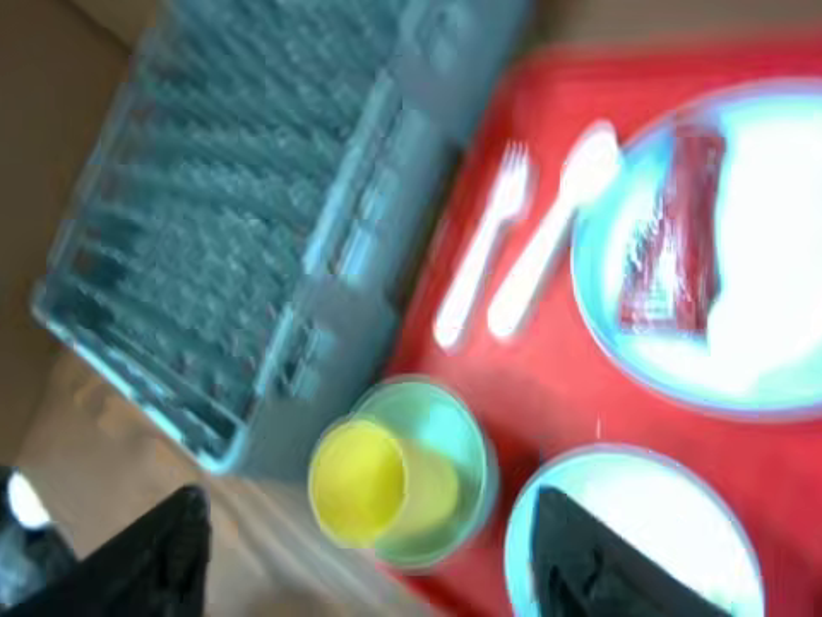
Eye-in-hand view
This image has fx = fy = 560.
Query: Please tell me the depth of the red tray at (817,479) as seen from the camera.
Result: 27.1 centimeters
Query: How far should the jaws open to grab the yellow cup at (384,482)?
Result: 8.9 centimeters
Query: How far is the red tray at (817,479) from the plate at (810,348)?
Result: 6.4 centimeters
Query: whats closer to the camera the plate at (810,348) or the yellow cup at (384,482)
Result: The plate
